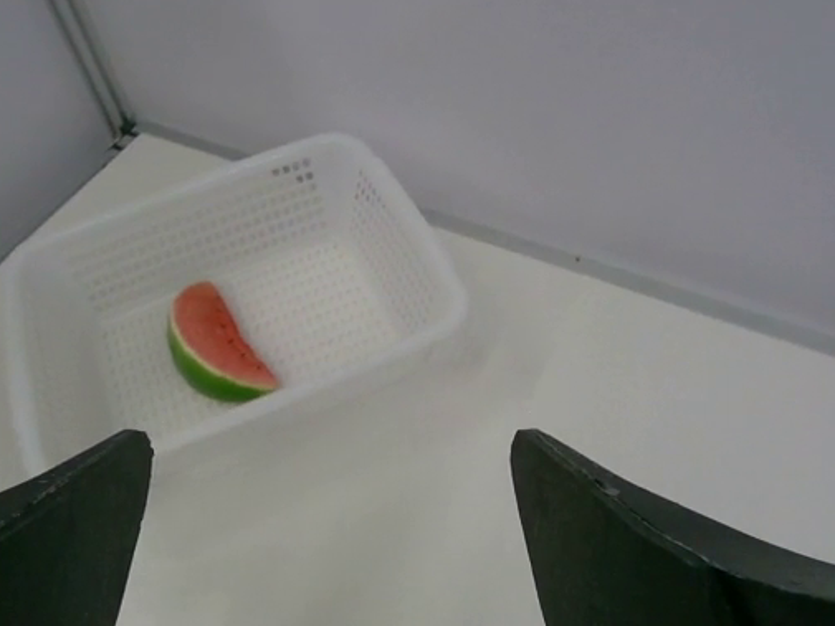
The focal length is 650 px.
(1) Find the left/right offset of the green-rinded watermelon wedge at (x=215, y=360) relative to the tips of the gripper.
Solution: Left 4.3 in.
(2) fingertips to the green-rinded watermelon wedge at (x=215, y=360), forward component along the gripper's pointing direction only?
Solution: 11.0 in.
